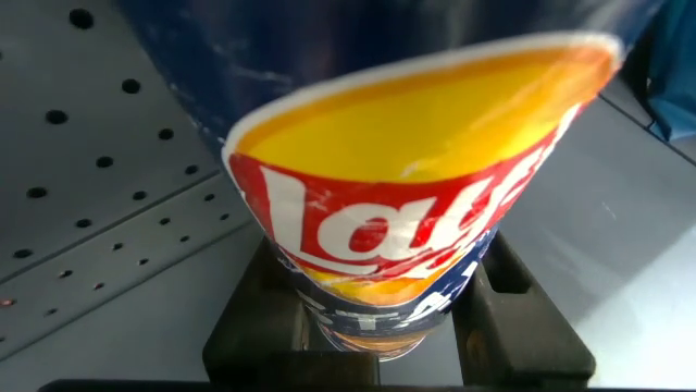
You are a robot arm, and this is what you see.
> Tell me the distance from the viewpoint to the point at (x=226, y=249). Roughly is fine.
Approx. 23 cm
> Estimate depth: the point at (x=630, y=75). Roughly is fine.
Approx. 29 cm
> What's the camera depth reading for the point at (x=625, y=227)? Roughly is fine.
Approx. 23 cm
